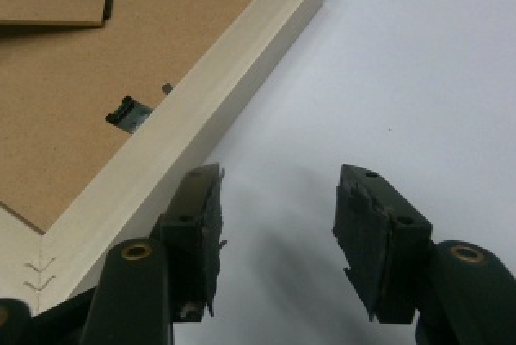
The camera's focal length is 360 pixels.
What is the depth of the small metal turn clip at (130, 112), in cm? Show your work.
True size ≈ 1.4 cm
Edge pixels: (117, 126), (140, 103)
Size in the image = √((140 − 117)² + (126 − 103)²) = 33 px
Depth = focal length × true size / size in the image = 360 × 1.4 / 33 = 15.3 cm
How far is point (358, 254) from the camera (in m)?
0.09
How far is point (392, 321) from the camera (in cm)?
7.8
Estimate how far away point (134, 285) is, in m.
0.06
